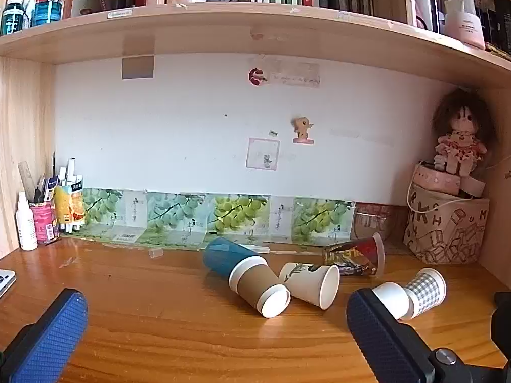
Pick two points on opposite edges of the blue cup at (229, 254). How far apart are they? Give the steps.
Real span ≈ 6.6 cm
Edge pixels: (219, 276), (235, 242)
Span in the image = √((235 − 219)² + (276 − 242)²) = 38 px
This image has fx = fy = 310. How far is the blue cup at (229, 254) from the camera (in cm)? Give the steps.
Depth = focal length × real span / span in the image = 310 × 6.6 / 38 = 53.8 cm
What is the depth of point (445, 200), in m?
0.545
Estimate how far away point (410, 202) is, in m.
0.666
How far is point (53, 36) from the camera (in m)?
0.436
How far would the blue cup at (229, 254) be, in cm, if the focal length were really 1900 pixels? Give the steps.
Depth = focal length × real span / span in the image = 1900 × 6.6 / 38 = 330.0 cm
